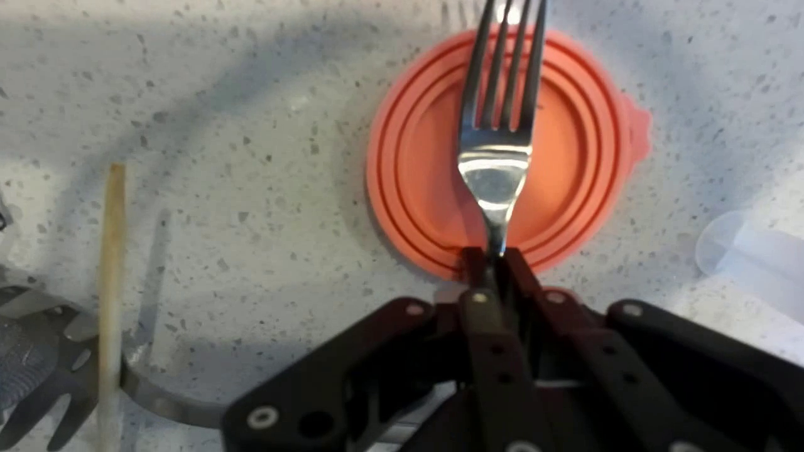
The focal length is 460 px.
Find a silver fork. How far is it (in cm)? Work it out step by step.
Location: (495, 148)
Edge pixels: (459, 123), (532, 131)
Span in pixels = √((532 - 459)² + (131 - 123)²) = 73 px
Real span ≈ 2.5 cm
Distance = focal length · real span / span in pixels = 460 · 2.5 / 73 = 15.8 cm
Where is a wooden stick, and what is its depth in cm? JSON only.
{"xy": [113, 239], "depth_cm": 14.9}
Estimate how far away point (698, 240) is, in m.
0.19
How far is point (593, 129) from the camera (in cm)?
16.5
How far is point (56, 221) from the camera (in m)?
0.17
